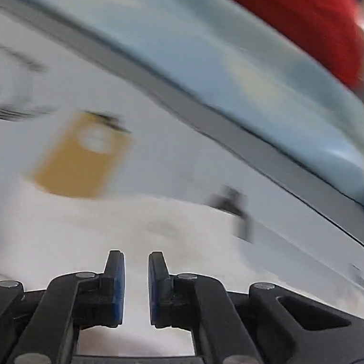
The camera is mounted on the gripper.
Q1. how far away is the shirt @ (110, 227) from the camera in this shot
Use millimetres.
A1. 300 millimetres

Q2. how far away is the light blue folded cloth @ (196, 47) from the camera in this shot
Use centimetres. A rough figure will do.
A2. 50 centimetres

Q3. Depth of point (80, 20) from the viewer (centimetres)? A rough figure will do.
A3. 42 centimetres

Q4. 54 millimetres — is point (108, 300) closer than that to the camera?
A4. No

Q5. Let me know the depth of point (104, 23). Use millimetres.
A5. 440 millimetres

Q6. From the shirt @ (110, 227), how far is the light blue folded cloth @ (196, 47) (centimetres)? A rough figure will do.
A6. 32 centimetres

